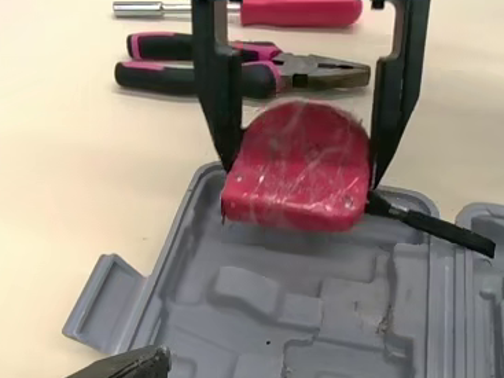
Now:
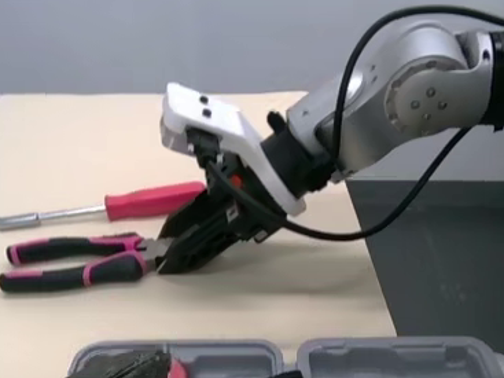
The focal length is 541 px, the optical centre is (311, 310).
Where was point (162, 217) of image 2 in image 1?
[305, 32]
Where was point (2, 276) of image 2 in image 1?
[119, 66]
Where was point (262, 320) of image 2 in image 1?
[413, 170]
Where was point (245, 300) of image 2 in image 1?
hidden
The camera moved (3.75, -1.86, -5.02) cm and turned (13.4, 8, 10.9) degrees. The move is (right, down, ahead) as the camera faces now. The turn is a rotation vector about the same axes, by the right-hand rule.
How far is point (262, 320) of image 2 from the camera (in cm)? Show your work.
In image 1: (413, 170)
Lens distortion: small
With the camera's turn undone = (413, 170) rotated by (-13.4, -8, -10.9) degrees = (319, 291)
Shift in x = 319 - 262 = 57 px
Pixels from centre = 319 - 311 = 8 px
Depth = (focal length * move right - pixels from centre * move ahead) / shift = (541 * 3.75 - 8 * (-5.02)) / 57 = (2028.75 - (-40.16)) / 57 = 2068.91 / 57 = 36.3 cm
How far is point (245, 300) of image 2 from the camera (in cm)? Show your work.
In image 1: hidden, so can't triangulate
Depth ≈ 37.9 cm
